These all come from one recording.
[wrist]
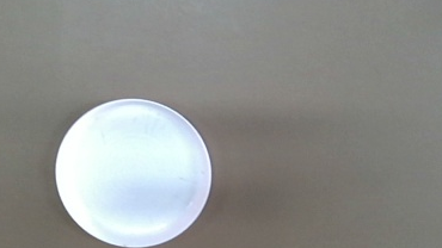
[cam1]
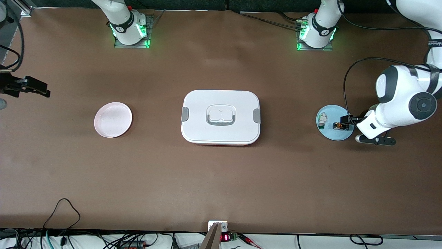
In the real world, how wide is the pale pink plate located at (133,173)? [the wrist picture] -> Roughly 0.19 m
